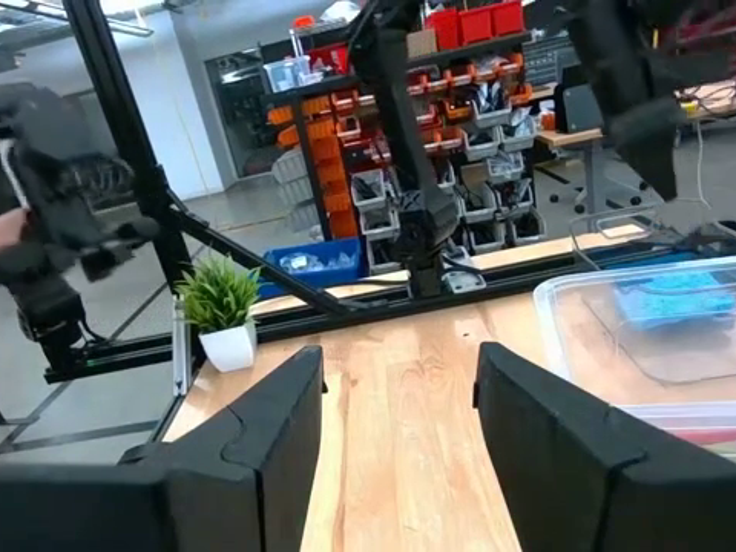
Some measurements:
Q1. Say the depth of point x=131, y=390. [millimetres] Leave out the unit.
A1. 2396

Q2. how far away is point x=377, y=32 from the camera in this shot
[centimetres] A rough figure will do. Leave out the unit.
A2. 61

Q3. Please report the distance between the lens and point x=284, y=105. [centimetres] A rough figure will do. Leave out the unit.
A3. 257

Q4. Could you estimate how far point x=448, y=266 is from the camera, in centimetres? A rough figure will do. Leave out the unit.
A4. 79

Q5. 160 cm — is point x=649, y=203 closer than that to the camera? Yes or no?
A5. no

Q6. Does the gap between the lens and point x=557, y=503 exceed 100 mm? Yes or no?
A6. no

